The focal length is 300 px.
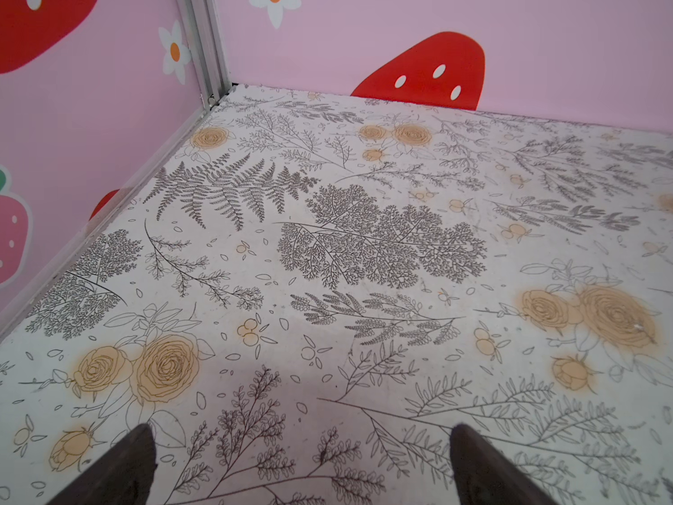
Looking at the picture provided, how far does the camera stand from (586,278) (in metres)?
0.220

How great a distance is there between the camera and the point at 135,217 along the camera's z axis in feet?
0.815

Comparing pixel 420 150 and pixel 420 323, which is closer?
pixel 420 323

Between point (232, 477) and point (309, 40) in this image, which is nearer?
point (232, 477)

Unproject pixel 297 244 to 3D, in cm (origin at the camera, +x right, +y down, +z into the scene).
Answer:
(-3.2, -0.5, 23.0)

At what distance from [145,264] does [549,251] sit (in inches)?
11.70

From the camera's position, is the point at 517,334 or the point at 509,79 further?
the point at 509,79

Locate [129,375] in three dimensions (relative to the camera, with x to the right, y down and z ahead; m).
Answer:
(-0.123, 0.068, 0.165)

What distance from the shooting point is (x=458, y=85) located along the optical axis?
0.381m

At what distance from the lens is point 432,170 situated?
289 millimetres

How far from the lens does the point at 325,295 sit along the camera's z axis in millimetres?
203

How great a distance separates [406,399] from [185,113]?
383 millimetres

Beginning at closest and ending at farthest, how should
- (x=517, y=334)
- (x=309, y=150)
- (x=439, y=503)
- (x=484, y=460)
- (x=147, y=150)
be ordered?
(x=484, y=460)
(x=439, y=503)
(x=517, y=334)
(x=309, y=150)
(x=147, y=150)

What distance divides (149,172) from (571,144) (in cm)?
41.1

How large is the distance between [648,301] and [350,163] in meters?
0.228

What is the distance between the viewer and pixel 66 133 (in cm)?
25.7

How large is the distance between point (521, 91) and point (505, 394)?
0.336 metres

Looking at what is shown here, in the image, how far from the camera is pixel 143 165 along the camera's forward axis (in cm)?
29.9

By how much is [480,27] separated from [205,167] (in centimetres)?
31.6

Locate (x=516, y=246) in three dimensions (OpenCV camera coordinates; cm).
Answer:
(12.9, -0.4, 23.5)

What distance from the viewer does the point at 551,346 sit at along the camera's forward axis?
0.617ft

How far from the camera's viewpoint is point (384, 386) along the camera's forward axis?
0.554 ft

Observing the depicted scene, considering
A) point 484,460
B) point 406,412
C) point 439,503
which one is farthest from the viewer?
point 406,412
